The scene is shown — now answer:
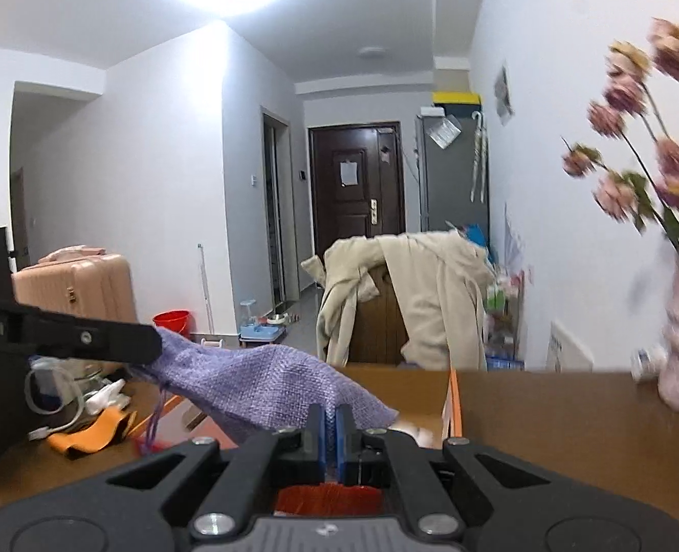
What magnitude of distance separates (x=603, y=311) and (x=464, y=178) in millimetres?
2087

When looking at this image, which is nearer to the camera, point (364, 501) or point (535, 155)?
point (364, 501)

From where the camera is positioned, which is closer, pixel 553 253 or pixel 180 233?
pixel 553 253

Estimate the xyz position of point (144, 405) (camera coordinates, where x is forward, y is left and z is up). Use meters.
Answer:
(0.517, 0.309, -0.197)

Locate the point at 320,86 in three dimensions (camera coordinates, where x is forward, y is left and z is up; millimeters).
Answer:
(4256, 220, 2338)

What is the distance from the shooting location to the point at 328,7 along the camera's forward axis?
248.9 cm

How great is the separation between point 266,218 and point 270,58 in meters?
1.743

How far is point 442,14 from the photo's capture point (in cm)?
230.0

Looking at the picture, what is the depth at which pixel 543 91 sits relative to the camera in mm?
1252

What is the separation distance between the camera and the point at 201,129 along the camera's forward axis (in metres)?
2.650

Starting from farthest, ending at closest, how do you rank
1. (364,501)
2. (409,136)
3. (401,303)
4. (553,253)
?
(409,136) → (553,253) → (401,303) → (364,501)

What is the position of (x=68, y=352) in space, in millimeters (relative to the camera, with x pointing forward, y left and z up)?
(162, 144, -36)

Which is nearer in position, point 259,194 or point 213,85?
point 213,85

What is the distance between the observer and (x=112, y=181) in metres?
2.873

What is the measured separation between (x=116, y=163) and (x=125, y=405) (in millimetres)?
3088

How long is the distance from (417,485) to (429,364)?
1.031 meters

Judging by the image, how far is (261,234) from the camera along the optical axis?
3.446 meters

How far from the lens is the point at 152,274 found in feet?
9.653

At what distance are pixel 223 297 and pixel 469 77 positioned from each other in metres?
2.982

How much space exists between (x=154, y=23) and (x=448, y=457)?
3344mm

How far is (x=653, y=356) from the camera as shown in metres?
0.482

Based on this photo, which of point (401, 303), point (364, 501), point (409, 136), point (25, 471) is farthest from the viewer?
point (409, 136)

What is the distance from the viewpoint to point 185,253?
2847mm
